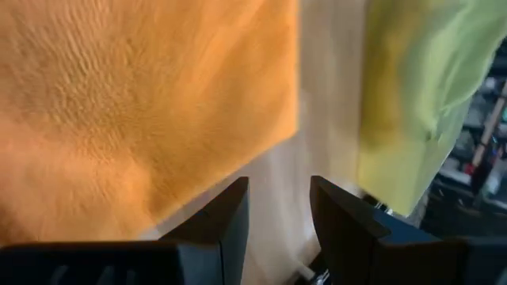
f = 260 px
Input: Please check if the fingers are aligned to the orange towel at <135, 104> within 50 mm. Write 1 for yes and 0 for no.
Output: 0
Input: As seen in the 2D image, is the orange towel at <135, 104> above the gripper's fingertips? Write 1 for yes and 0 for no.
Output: 1
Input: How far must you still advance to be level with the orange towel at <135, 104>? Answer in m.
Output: 0.009
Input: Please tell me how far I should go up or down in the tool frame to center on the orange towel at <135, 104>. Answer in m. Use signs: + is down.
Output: -0.034
